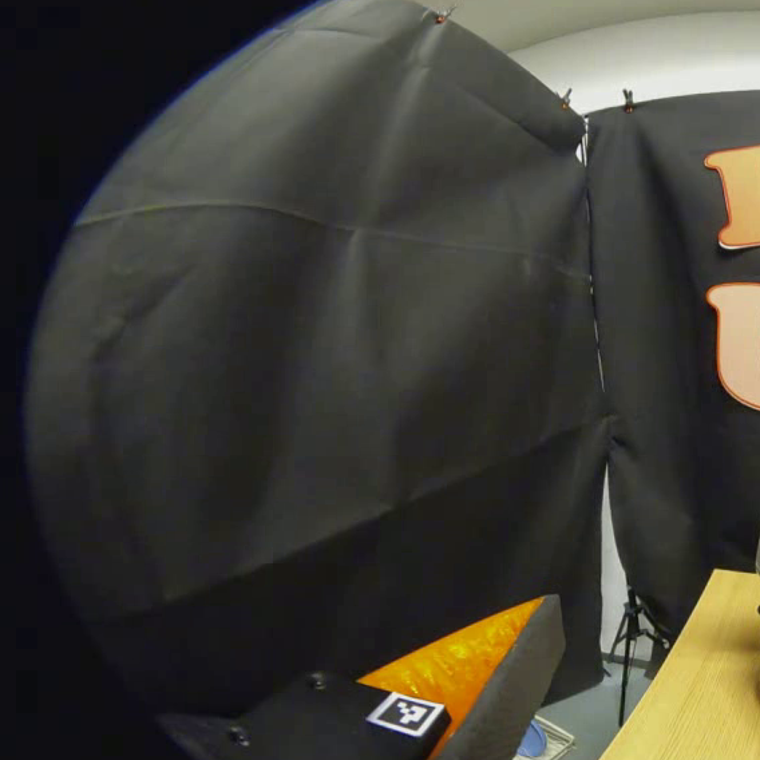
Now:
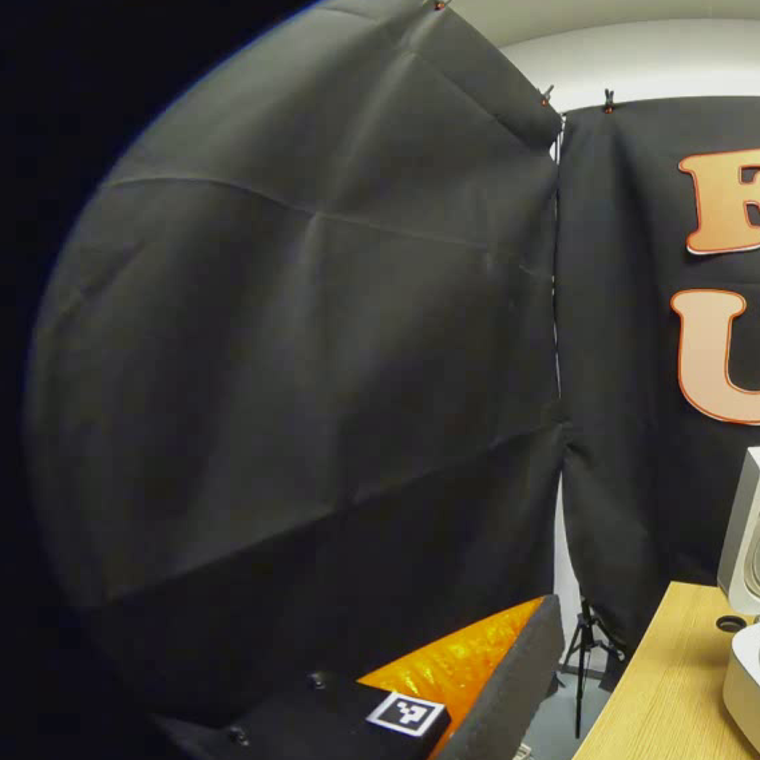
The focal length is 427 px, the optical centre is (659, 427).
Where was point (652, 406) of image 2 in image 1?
[693, 398]
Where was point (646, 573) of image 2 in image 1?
[691, 561]
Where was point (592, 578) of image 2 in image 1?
[638, 568]
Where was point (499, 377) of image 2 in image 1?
[544, 376]
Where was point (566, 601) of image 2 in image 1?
[612, 591]
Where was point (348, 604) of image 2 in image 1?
[404, 595]
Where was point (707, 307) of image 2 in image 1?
[742, 300]
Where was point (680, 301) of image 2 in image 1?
[715, 295]
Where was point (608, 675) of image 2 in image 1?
[652, 663]
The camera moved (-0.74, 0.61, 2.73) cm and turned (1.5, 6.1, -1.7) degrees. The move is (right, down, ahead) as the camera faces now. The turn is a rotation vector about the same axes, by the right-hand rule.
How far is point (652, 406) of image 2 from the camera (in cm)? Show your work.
In image 1: (693, 398)
Lens distortion: small
Corrected for the turn = (693, 398) rotated by (-1.5, -6.1, 1.7) degrees = (648, 410)
Shift in x = 648 − 652 = -4 px, too small to triangulate
Estimated depth ≈ 99.8 cm
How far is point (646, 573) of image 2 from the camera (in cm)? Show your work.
In image 1: (691, 561)
Lens distortion: too large to triangulate
Estimated depth ≈ 109.9 cm
